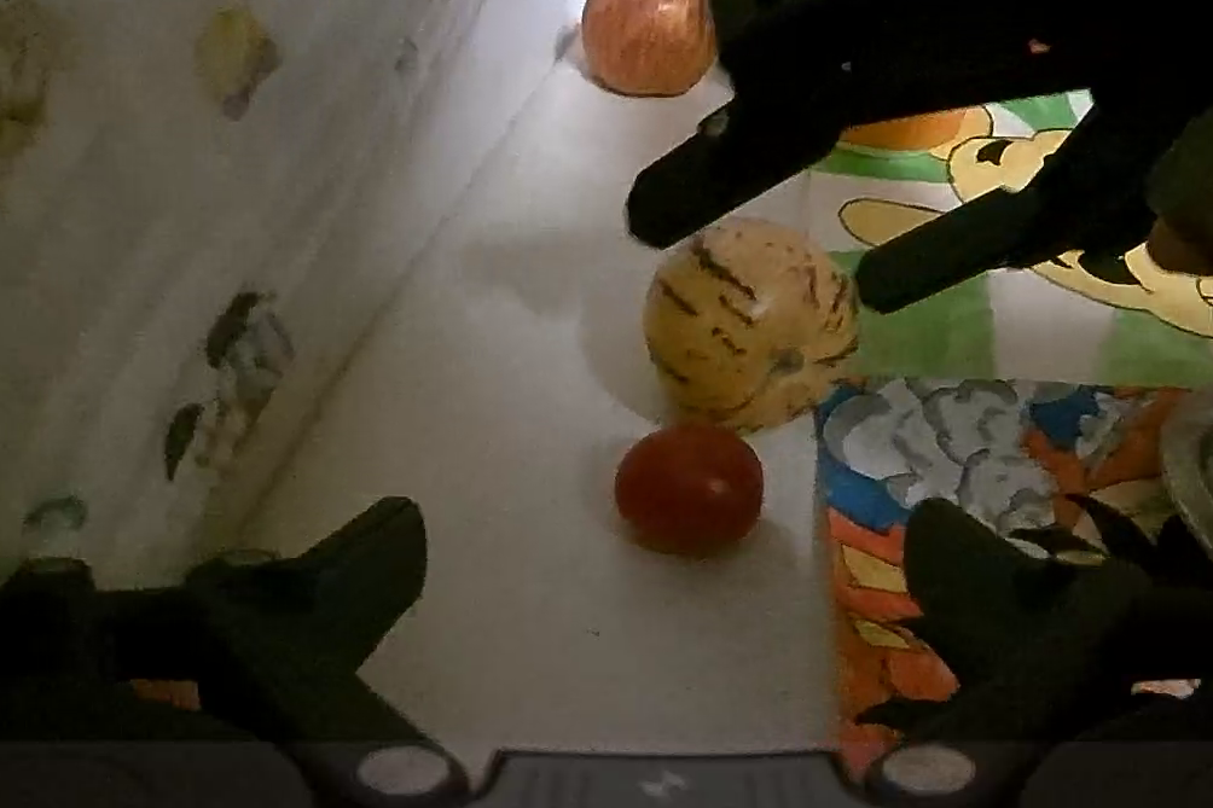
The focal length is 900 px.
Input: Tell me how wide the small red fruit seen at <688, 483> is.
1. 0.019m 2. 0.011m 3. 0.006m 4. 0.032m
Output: 4. 0.032m
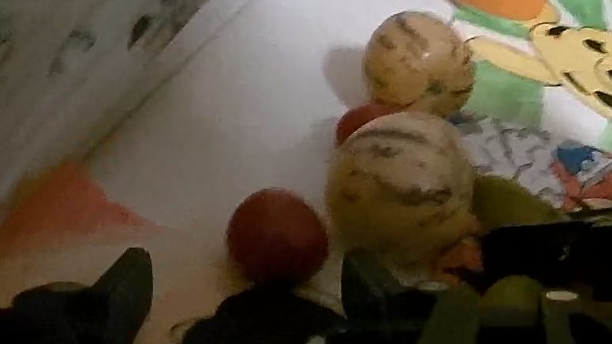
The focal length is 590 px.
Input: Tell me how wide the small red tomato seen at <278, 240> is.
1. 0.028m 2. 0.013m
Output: 1. 0.028m
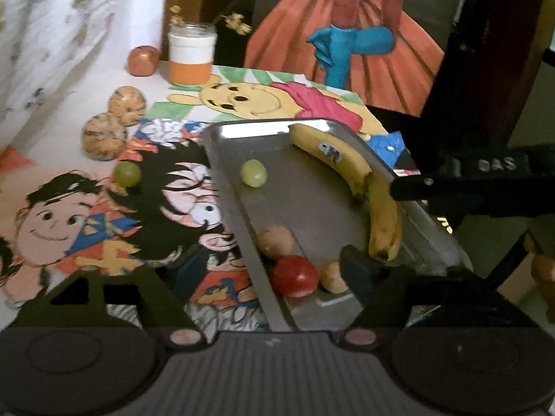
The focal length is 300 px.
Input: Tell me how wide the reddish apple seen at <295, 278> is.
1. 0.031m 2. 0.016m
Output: 1. 0.031m
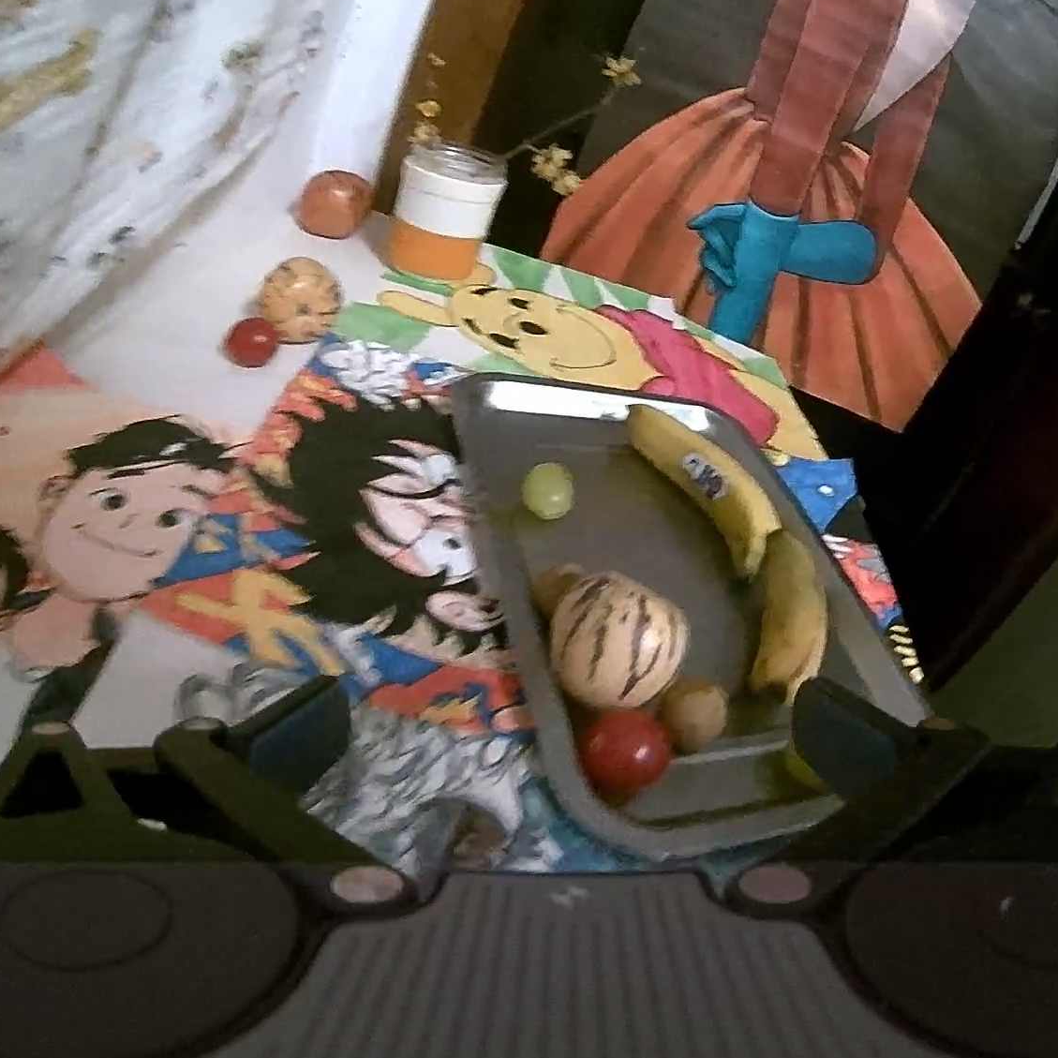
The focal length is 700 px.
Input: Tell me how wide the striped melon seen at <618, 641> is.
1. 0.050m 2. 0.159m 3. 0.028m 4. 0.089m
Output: 1. 0.050m
